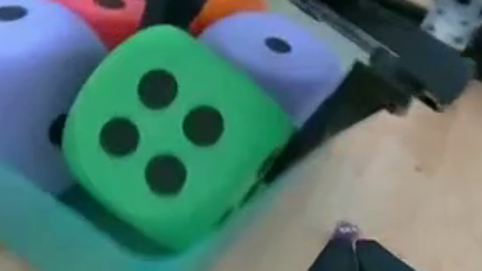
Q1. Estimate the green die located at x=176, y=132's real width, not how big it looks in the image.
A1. 8.4 cm.

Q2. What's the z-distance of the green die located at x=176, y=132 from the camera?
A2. 23.8 cm.

